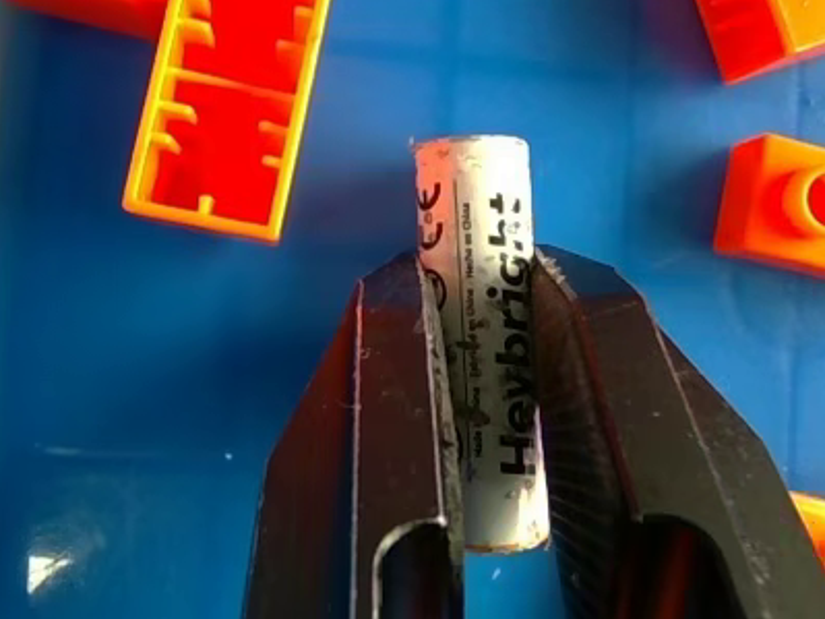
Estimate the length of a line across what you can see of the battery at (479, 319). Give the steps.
Physical size ≈ 4.9 cm
Opposite edges: (470, 138), (492, 551)
Size in the image = sqrt((492 - 470)^2 + (551 - 138)^2) = 414 px
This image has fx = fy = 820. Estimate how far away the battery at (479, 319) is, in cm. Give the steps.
Distance = focal length * physical size / size in the image = 820 * 4.9 / 414 = 9.7 cm
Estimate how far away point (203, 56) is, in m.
0.101
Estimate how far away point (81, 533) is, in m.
0.107
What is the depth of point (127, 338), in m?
0.109
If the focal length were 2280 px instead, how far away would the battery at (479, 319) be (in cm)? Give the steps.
Distance = focal length * physical size / size in the image = 2280 * 4.9 / 414 = 27.0 cm
